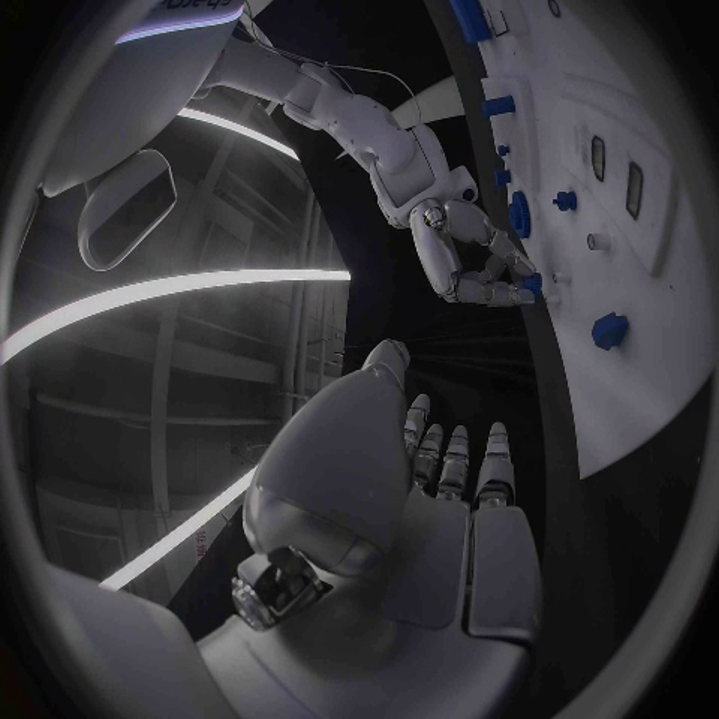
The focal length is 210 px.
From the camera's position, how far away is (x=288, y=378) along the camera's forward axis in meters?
2.096

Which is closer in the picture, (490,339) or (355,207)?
(490,339)

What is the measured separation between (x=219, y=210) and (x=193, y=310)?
113.8 cm

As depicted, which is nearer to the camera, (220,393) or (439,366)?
(439,366)

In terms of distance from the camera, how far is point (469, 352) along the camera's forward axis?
2.789 ft

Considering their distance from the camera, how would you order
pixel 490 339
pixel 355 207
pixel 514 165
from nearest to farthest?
pixel 514 165 < pixel 490 339 < pixel 355 207

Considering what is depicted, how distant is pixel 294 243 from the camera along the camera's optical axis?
2.859 metres

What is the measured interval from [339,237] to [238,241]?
158.1 centimetres

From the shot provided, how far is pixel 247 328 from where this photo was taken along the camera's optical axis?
6.990 ft

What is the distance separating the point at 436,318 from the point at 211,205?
8.974 ft

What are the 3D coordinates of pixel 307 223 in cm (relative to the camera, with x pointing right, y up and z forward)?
(-84.3, 169.1, 281.4)

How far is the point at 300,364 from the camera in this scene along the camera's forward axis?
2.185m

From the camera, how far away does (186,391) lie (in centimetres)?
161.5

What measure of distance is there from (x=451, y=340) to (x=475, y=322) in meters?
0.140

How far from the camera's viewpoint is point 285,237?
2745mm

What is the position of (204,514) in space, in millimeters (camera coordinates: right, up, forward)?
(-1069, -826, 991)

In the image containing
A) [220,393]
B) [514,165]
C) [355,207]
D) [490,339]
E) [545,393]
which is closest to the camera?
[514,165]

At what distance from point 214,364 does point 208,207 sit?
1.634 meters

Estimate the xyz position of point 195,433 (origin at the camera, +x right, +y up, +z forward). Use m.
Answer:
(-1.784, -0.613, 1.707)

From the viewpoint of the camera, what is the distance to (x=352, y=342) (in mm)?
1477

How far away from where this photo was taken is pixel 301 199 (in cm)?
291.7

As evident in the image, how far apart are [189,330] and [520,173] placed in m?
2.419

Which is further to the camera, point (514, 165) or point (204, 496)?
point (204, 496)
